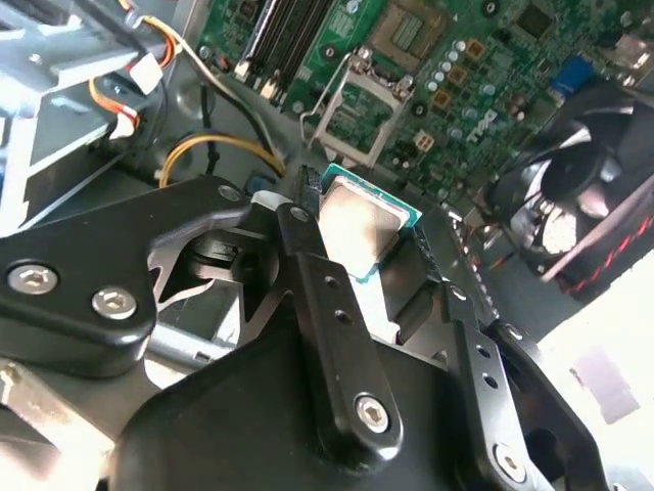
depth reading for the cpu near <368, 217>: 14.8 cm.
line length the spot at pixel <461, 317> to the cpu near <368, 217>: 5.2 cm.
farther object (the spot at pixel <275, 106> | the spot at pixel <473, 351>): The spot at pixel <275, 106>.
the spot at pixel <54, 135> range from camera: 21.0 cm.
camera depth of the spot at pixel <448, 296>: 11.8 cm.
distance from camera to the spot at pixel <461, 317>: 11.1 cm.
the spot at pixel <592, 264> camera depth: 18.3 cm.
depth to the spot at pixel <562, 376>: 11.0 cm.
